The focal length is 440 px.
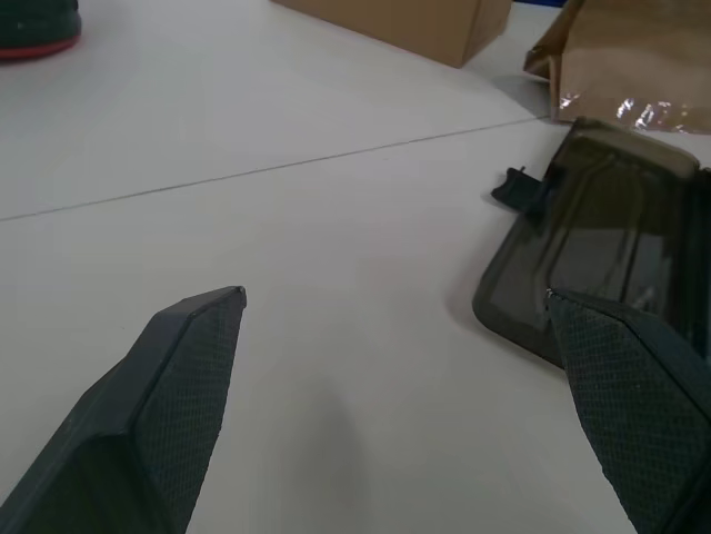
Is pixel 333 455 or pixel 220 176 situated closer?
pixel 333 455

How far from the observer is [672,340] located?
0.230ft

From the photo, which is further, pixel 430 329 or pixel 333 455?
pixel 430 329

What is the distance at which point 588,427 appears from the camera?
3.28 inches

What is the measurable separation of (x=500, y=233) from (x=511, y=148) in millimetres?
92

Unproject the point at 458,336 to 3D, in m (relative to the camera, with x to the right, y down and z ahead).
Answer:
(0.042, 0.027, 0.180)

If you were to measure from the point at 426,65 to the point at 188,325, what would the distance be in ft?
1.178

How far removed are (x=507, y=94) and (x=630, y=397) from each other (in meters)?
0.331

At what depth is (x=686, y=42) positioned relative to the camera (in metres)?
0.309

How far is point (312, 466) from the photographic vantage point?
12.9 cm

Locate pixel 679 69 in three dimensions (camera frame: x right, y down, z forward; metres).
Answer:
(0.236, -0.147, 0.318)

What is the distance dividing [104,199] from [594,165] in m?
0.281

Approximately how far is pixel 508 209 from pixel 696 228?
100mm

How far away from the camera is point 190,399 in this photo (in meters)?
0.069

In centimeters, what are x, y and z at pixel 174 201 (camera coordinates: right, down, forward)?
(-9.0, -3.4, 21.7)

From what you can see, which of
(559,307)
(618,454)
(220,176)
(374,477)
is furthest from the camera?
(220,176)

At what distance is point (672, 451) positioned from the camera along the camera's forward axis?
0.062m

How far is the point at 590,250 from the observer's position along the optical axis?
216 millimetres

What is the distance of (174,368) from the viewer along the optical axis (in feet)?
0.212

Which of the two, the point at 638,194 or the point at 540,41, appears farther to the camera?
the point at 540,41

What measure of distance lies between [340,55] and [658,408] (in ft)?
1.195

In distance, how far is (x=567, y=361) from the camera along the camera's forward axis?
0.092m

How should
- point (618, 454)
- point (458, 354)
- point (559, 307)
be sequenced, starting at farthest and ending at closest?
point (458, 354) > point (559, 307) > point (618, 454)
